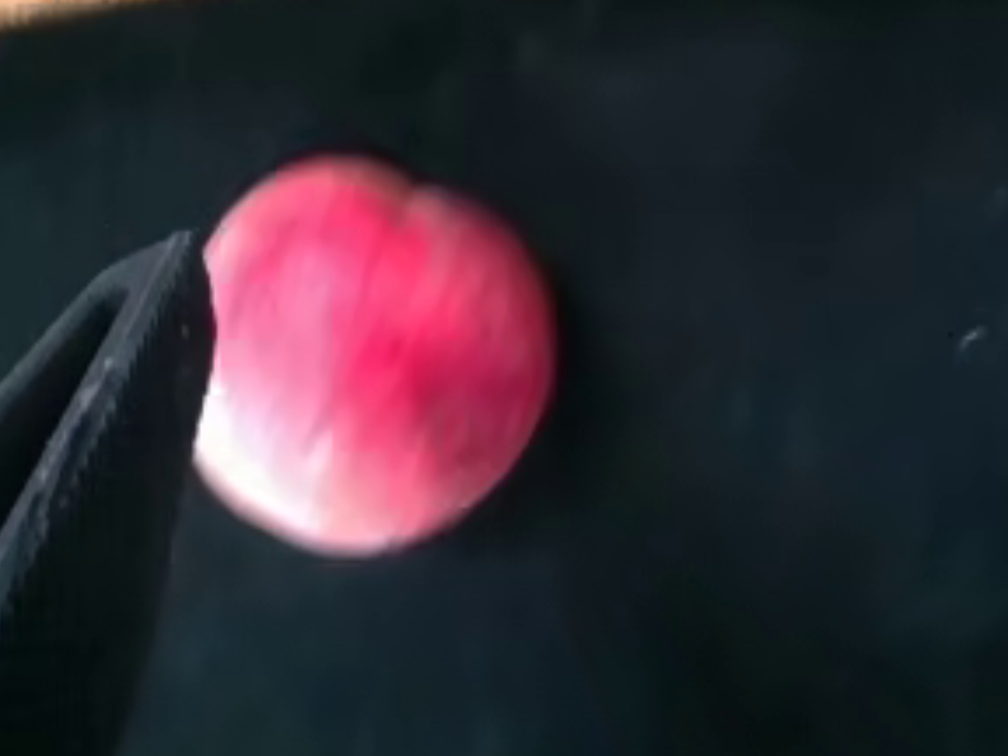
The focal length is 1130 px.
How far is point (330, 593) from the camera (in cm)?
25.1
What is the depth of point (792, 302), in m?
0.240
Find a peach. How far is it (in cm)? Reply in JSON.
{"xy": [372, 351], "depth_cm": 17.7}
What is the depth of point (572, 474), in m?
0.246
